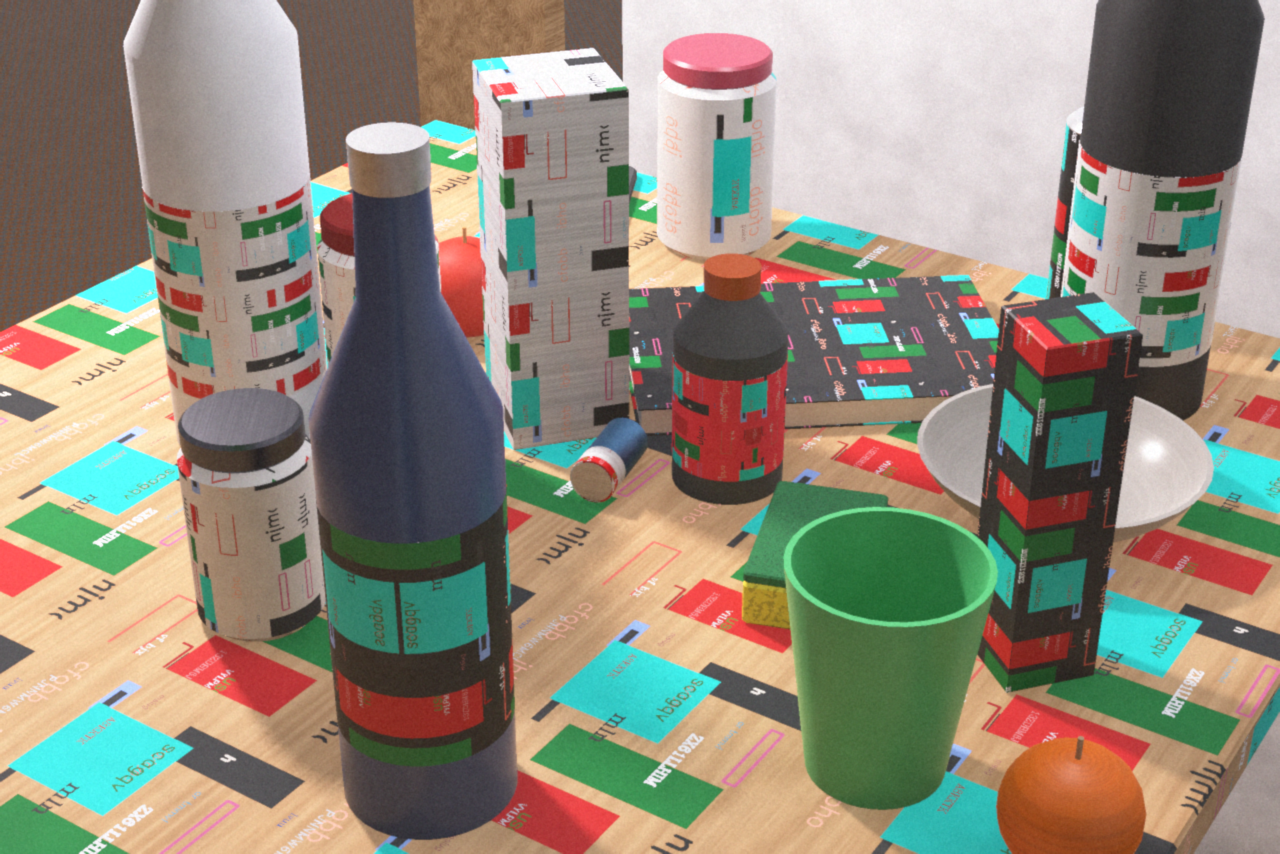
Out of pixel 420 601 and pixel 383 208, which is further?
pixel 420 601

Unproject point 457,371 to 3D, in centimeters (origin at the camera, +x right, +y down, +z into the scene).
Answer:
(-6.9, -2.1, 74.7)

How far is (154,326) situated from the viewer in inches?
48.96

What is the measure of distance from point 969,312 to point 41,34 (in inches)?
133.79

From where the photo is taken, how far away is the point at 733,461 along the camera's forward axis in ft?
3.439

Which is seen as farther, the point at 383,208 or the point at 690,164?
the point at 690,164

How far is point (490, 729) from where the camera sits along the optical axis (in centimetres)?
82.1

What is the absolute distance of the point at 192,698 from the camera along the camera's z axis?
916 millimetres

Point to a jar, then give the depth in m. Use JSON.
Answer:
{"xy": [250, 514], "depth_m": 0.912}

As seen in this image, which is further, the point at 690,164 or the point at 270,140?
the point at 690,164

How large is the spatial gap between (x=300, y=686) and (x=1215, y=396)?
0.573m

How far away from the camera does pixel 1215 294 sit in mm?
1111

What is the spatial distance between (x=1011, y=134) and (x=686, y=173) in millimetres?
407

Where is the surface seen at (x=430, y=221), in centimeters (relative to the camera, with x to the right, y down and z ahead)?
(-7.7, -7.6, 72.7)

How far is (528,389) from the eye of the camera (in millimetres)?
1094

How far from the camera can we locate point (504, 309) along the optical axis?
107.7 centimetres

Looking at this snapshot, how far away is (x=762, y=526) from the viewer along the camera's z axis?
988 millimetres

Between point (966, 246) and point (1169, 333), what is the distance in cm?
56.5
